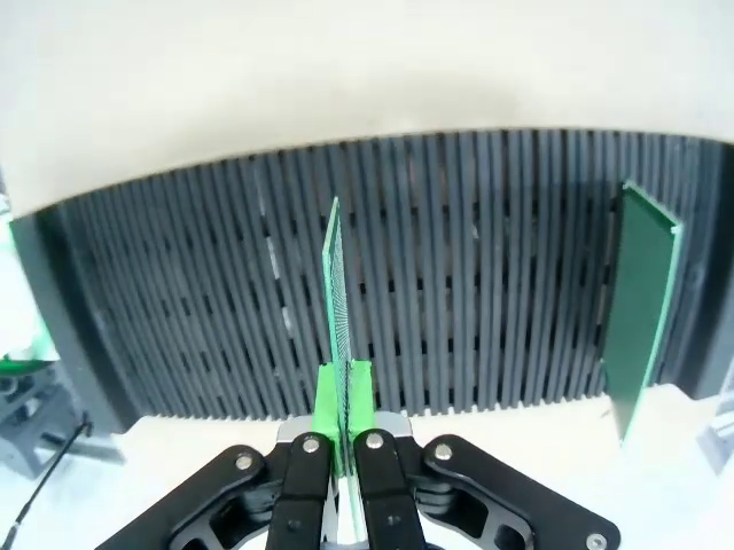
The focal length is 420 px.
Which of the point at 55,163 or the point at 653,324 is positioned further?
the point at 55,163

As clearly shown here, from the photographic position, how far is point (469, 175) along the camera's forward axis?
19.8cm

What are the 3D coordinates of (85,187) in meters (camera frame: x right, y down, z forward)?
(-0.193, -0.065, 0.231)

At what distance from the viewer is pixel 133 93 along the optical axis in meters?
0.205

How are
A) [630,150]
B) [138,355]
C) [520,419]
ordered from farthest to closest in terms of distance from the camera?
[520,419] → [138,355] → [630,150]

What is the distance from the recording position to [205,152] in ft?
0.723

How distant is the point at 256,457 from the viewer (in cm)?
9.5

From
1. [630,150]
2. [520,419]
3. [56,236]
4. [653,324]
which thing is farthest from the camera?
[520,419]

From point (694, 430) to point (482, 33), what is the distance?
39.6cm

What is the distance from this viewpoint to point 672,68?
0.177 meters

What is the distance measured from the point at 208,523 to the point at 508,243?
192 millimetres

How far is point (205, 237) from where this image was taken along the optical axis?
0.723ft

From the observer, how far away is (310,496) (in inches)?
3.25

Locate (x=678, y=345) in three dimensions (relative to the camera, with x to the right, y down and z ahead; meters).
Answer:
(0.216, 0.044, 0.230)

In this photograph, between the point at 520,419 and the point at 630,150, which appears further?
the point at 520,419

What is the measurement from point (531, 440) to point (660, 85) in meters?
0.275

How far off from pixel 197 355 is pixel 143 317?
0.044 metres

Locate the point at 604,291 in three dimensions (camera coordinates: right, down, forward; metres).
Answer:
(0.143, 0.005, 0.222)

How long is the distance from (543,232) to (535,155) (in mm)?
42

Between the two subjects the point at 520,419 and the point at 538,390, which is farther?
the point at 520,419

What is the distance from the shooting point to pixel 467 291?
22.7 centimetres

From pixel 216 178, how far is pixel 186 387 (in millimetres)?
154

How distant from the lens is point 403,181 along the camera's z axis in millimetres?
203
